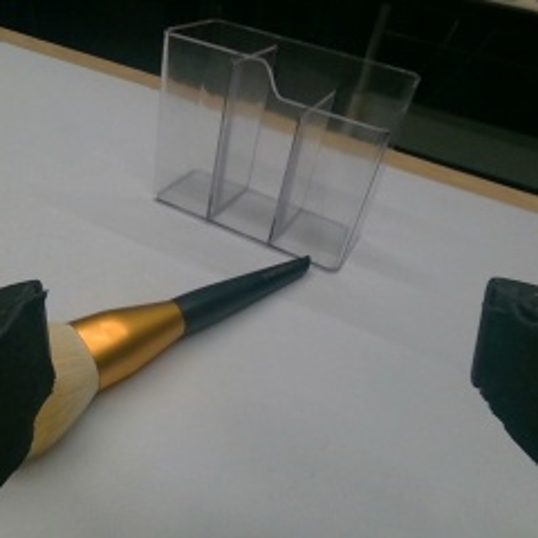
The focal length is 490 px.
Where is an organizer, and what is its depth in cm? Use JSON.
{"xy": [283, 110], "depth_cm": 24.3}
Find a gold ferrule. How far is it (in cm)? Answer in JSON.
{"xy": [128, 332], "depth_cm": 19.1}
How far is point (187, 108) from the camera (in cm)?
26.9
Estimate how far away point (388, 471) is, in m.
0.183
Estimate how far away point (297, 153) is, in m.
0.249
